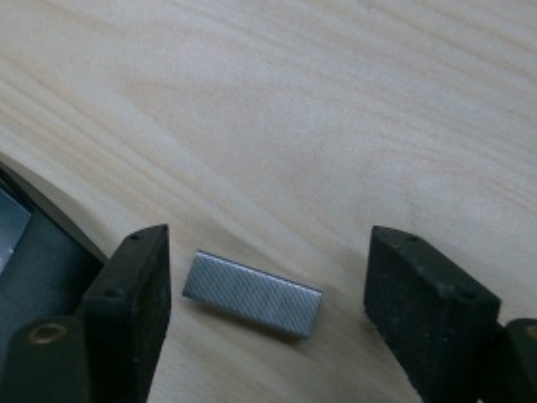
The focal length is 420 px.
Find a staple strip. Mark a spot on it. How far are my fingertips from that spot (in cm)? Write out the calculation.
Where the fingertips would meet: at (264, 263), depth ≈ 11.2 cm
Staple strip: at (255, 294), depth ≈ 10.6 cm
Forward = object depth - fingertip depth = 10.6 - 11.2 = -0.6 cm
Right of the fingertips ≈ -0.3 cm
Down from the fingertips ≈ 0.7 cm
Total distance = √(forward² + right² + down²) = √((-0.6)² + (-0.3)² + 0.7²) = 1.0 cm
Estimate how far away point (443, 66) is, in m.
0.12
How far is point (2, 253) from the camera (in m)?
0.11
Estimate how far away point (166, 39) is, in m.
0.13
